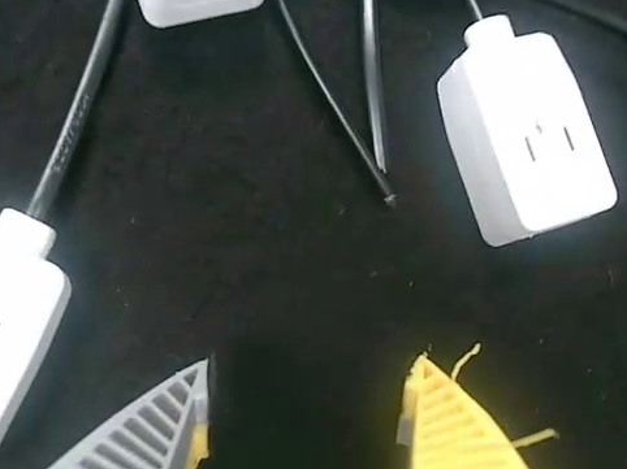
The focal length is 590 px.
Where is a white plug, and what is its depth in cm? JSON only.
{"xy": [533, 170], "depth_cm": 14.3}
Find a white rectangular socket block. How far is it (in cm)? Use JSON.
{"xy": [193, 12], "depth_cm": 13.1}
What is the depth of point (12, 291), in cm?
11.6
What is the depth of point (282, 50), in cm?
15.2
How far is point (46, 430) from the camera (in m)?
0.13
